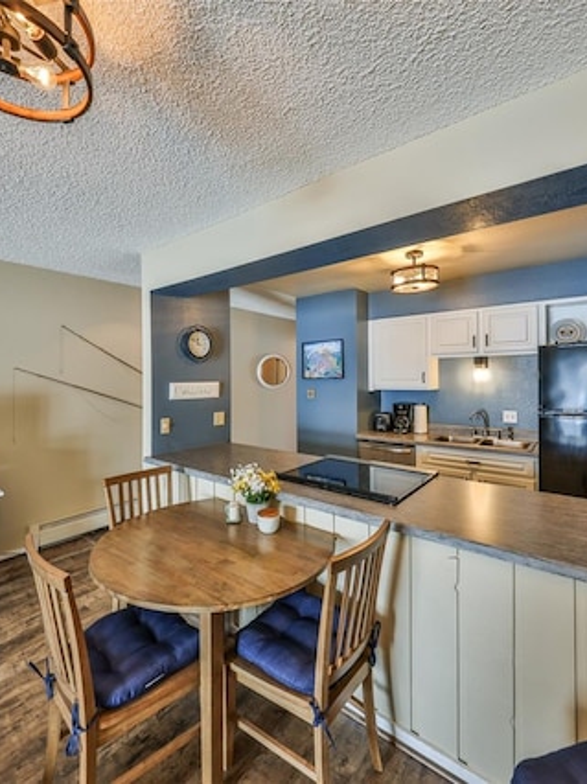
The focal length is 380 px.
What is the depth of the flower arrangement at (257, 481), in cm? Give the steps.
Edge pixels: (229, 483), (279, 483)
Real span: about 23.6 cm
Span in the image = 279 - 229 = 50 px
Depth = focal length * real span / span in the image = 380 * 23.6 / 50 = 179.4 cm
